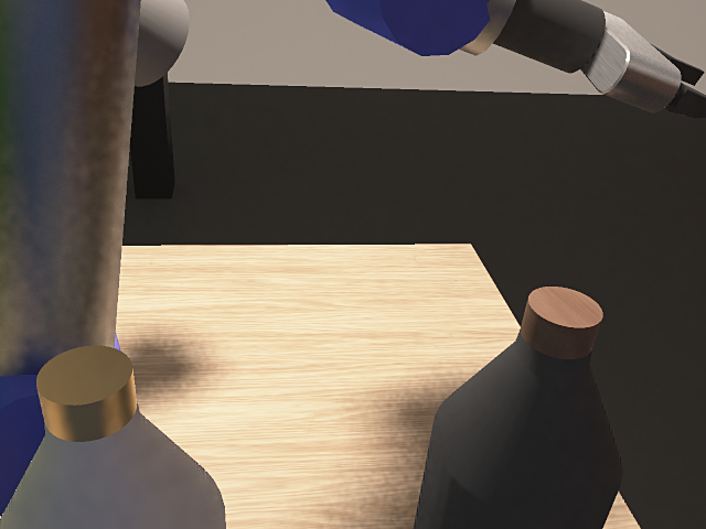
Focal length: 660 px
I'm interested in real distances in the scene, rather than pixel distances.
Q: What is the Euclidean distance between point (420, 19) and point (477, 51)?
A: 6.7 centimetres
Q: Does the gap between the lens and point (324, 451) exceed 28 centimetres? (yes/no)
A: yes
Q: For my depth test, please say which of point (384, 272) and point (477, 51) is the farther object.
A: point (384, 272)
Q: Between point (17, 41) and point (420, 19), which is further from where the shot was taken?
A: point (420, 19)
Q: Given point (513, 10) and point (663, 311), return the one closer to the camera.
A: point (513, 10)
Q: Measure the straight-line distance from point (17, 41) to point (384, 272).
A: 65.1 centimetres
